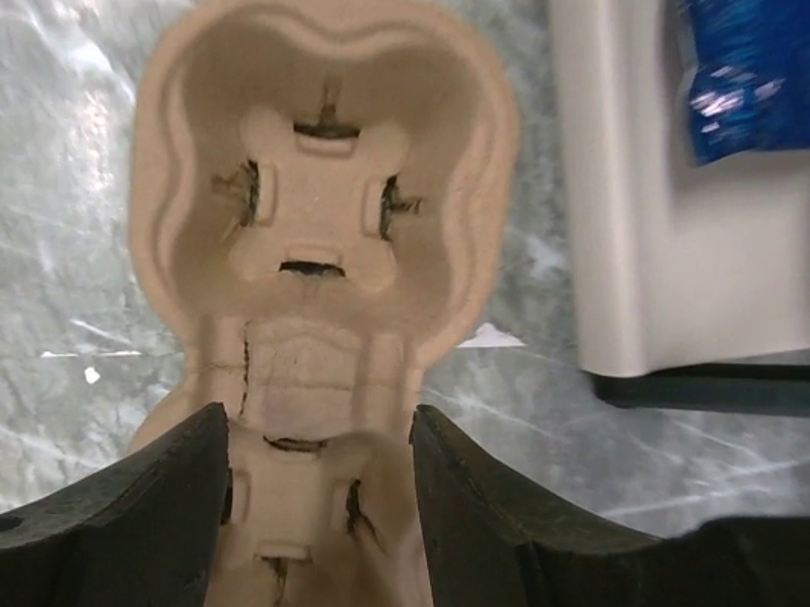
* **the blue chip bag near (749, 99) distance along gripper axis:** 8.3 cm
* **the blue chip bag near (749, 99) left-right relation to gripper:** right
